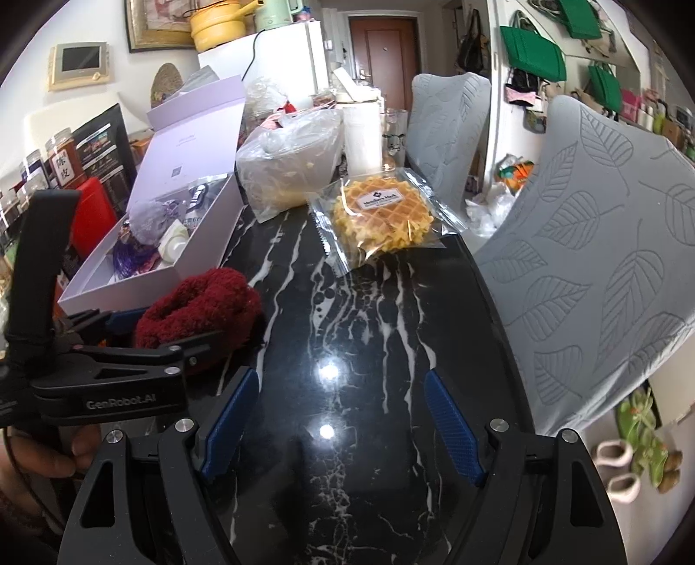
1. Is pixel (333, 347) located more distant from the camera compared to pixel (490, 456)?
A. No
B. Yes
B
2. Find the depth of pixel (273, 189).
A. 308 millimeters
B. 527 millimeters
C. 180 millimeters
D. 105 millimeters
A
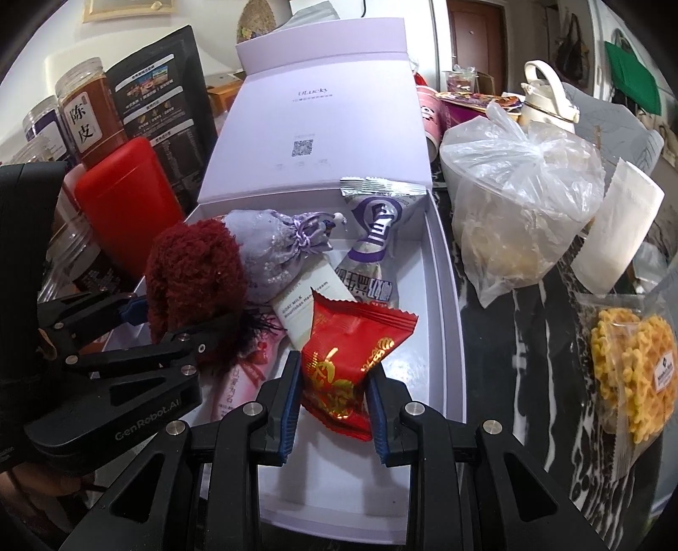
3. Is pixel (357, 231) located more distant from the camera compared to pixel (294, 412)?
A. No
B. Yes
B
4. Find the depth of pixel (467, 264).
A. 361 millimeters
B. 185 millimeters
B
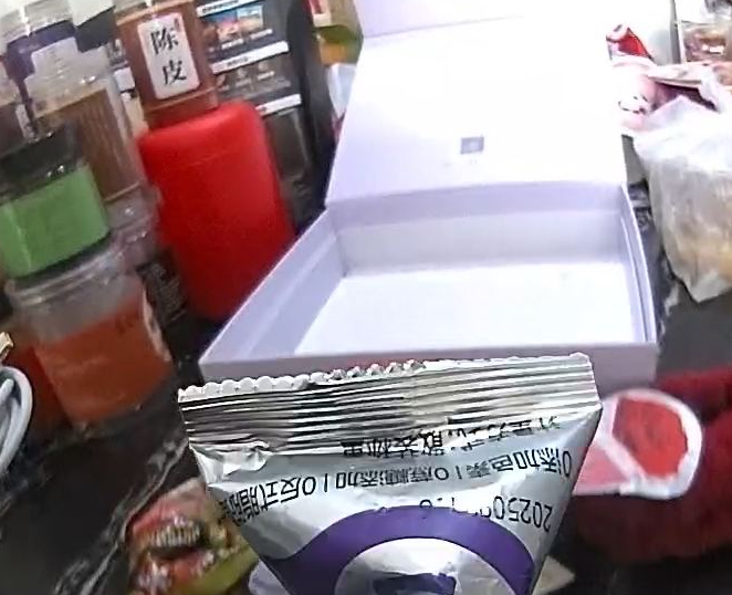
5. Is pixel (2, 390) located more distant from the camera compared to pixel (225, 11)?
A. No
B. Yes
A
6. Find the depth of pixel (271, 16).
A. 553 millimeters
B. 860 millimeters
A
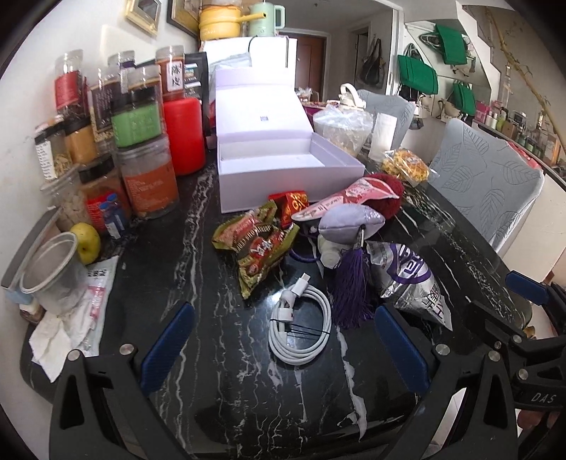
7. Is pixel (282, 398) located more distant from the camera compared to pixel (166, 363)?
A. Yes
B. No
A
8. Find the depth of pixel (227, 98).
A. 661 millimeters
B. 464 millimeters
B
